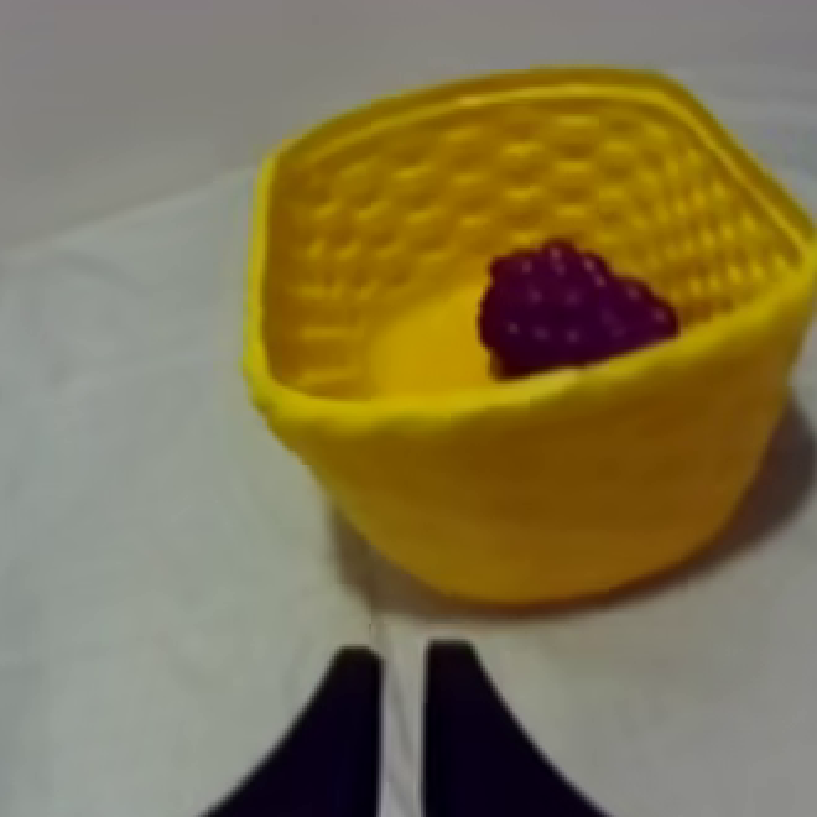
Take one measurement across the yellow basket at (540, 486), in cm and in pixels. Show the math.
Actual size ≈ 16.2 cm
Edges: (248, 336), (800, 336)
Size in pixels = 800 - 248 = 552 px
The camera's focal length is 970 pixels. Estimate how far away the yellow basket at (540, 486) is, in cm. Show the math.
Distance = focal length * actual size / size in pixels = 970 * 16.2 / 552 = 28.5 cm
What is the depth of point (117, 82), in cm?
56.8
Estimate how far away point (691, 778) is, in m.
0.27
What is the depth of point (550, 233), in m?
0.44
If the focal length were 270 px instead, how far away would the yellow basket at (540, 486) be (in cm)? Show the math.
Distance = focal length * actual size / size in pixels = 270 * 16.2 / 552 = 7.9 cm
